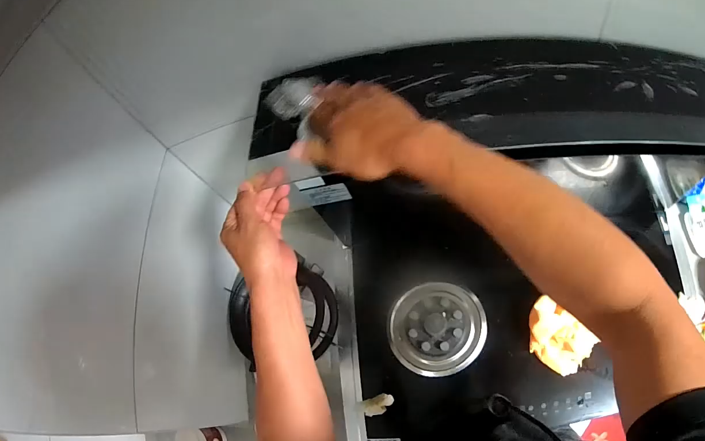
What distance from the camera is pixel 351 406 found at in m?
0.722

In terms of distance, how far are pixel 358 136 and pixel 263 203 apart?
0.161 meters

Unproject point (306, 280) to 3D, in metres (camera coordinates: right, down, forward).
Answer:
(-0.104, 0.131, 0.785)

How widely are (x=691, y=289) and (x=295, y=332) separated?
95.7 cm

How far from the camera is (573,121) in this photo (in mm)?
354

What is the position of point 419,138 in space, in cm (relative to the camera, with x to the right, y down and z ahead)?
(5.7, -7.4, 30.5)

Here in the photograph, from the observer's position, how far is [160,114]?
60.9 cm

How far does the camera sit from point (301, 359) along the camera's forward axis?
37.2cm

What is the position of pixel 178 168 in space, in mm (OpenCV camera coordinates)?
(-364, -118, 670)

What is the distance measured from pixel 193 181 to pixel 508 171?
0.642 meters

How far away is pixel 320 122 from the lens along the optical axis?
39.4 cm

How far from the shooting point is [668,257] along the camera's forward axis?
644 mm

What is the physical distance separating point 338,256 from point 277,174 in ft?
1.570

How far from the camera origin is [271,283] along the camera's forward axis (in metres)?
0.381

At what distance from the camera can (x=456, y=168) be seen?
11.01 inches

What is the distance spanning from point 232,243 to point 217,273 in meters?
0.422

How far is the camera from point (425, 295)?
2.390ft
